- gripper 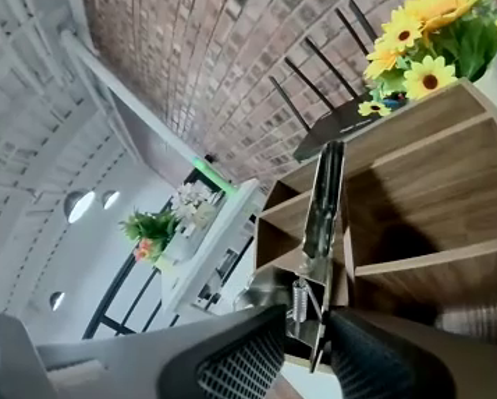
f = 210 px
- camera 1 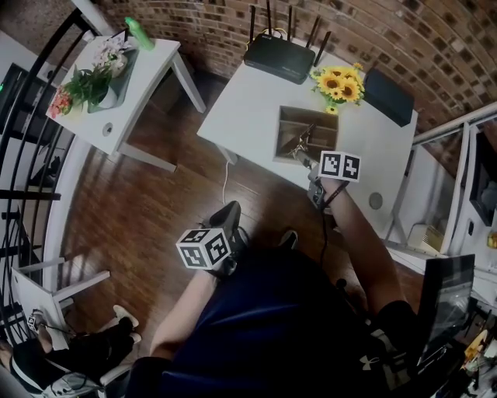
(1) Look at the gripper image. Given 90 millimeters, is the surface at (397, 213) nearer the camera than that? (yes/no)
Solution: no
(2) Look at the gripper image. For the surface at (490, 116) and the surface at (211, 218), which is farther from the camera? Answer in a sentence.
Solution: Between the surface at (490, 116) and the surface at (211, 218), the one lying at greater depth is the surface at (211, 218).
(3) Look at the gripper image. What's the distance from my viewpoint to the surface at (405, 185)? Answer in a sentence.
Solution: The surface at (405, 185) lies at roughly 101 millimeters from the camera.
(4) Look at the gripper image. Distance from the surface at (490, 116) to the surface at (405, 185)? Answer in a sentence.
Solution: The surface at (405, 185) and the surface at (490, 116) are 61 millimeters apart.
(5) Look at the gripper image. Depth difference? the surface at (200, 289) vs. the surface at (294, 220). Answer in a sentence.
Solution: How much farther the surface at (200, 289) is than the surface at (294, 220) from the camera: 571 millimeters.
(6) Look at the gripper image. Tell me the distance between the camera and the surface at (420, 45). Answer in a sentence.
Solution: The surface at (420, 45) has a depth from the camera of 114 millimeters.
